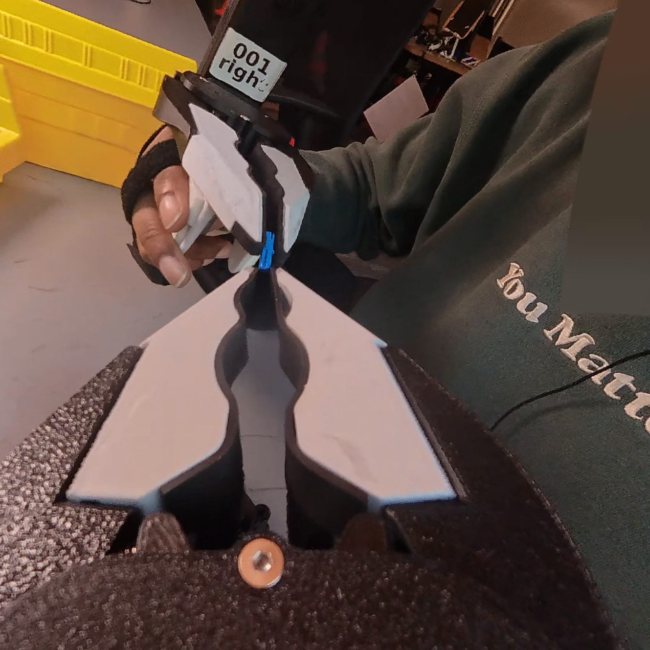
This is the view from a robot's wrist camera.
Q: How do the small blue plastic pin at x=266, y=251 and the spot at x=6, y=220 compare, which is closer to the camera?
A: the small blue plastic pin at x=266, y=251
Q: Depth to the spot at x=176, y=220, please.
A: 168 mm
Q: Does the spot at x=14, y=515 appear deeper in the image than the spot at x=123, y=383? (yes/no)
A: no
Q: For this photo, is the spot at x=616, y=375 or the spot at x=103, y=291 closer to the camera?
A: the spot at x=616, y=375
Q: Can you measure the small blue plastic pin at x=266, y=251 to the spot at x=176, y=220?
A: 53 mm
